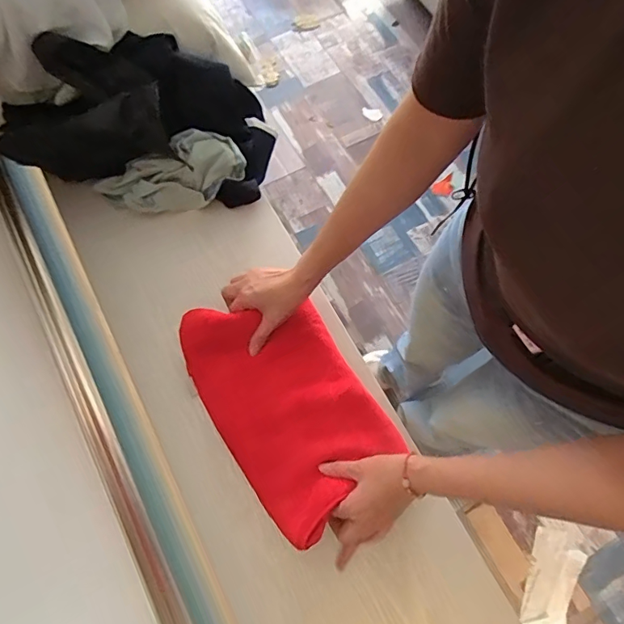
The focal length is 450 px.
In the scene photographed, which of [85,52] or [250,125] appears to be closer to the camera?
[85,52]

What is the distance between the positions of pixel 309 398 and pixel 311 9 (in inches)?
68.91

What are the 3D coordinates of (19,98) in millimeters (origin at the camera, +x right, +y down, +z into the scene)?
(-367, -268, 568)

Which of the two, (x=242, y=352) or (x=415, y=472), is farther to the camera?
(x=242, y=352)

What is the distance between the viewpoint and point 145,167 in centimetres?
63.3

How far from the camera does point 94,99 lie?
576 mm

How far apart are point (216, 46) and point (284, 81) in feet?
3.527

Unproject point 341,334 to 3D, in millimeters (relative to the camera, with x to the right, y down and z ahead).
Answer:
(88, 67, 1355)

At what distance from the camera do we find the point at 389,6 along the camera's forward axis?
1.737 m

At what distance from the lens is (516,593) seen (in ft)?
3.741

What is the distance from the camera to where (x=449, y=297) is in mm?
621

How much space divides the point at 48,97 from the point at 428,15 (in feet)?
5.204

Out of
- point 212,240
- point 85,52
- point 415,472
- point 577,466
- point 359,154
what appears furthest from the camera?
point 359,154

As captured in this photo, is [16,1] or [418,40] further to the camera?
[418,40]

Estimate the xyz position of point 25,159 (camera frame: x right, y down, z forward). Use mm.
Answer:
(-380, -202, 601)

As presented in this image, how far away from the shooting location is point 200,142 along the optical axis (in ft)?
2.125

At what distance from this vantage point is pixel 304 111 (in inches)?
64.39

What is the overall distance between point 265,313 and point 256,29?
60.90 inches

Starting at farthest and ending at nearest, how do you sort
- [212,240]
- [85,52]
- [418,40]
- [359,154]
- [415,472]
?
[418,40] → [359,154] → [212,240] → [85,52] → [415,472]

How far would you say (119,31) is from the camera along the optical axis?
23.02 inches

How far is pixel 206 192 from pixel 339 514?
1.540ft

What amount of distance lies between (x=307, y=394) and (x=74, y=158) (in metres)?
0.449

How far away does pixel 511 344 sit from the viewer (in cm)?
47.8
